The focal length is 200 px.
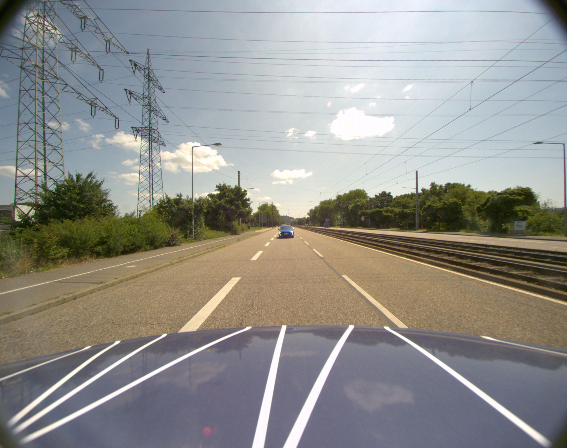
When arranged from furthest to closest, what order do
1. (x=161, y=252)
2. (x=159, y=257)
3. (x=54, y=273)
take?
(x=161, y=252)
(x=159, y=257)
(x=54, y=273)

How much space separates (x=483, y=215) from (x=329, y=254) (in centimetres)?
2873

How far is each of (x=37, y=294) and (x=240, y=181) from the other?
111 feet

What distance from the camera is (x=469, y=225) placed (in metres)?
30.1

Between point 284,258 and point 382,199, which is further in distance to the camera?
point 382,199

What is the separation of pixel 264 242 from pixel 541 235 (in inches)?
1067

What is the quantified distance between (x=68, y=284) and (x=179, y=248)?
8.05 meters

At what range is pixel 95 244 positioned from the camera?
841 centimetres

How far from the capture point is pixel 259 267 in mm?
7824

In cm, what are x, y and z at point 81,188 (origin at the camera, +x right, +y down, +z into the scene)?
(-1813, -338, 1775)

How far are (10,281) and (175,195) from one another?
41.1 ft

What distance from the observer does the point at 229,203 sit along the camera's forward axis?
28566mm

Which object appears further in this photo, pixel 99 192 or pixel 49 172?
pixel 49 172

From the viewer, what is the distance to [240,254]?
1159cm

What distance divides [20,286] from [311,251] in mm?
10692

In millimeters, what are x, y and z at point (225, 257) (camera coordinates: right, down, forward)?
(-3148, 1687, 10669)

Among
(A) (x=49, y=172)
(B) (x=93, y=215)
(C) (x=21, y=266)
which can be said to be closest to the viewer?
(C) (x=21, y=266)

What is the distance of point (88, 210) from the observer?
1726 centimetres

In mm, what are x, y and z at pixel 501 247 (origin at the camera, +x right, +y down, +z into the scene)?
(12864, 1279, 11840)

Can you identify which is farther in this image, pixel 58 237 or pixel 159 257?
pixel 159 257

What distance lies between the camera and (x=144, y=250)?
1130cm

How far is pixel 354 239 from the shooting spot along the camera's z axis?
67.6ft

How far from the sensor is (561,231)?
22.3m
